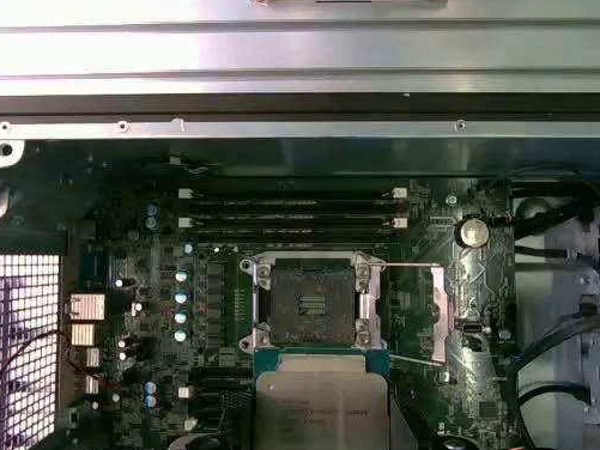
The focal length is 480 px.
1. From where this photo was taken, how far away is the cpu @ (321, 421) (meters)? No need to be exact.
0.15 m
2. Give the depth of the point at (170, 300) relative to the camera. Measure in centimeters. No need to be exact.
34 cm
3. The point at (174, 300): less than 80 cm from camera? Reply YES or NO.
YES
